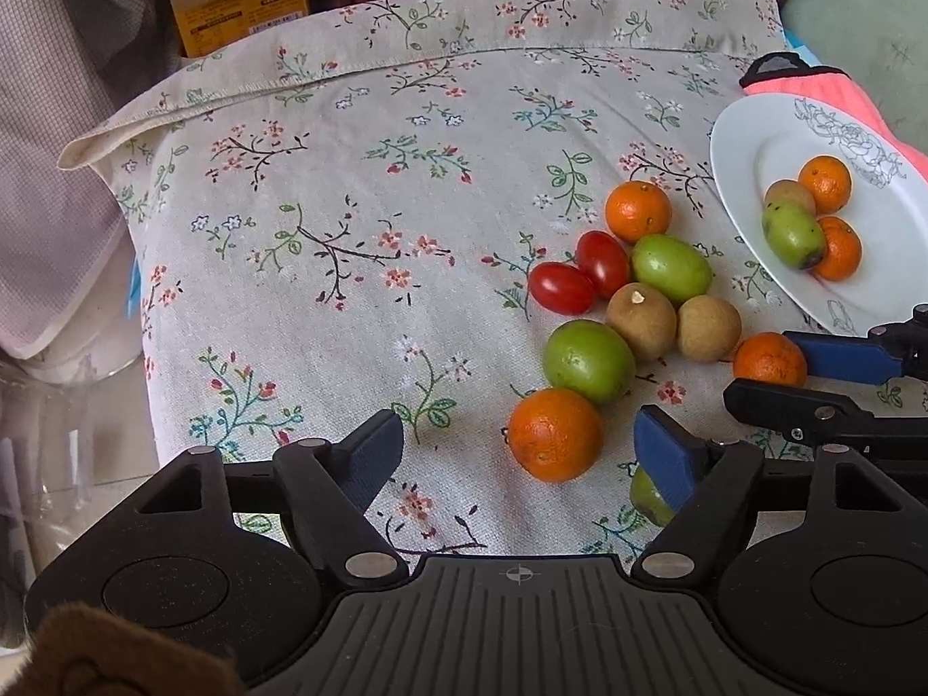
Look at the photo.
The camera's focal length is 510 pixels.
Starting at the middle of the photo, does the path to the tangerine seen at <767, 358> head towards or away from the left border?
away from
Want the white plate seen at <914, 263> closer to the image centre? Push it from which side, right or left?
right
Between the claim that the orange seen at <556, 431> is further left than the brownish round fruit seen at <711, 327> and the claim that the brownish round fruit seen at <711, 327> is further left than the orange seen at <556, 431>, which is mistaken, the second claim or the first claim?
the second claim
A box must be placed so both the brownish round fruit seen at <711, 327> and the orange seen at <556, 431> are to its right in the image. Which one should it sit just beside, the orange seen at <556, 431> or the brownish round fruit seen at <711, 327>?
the orange
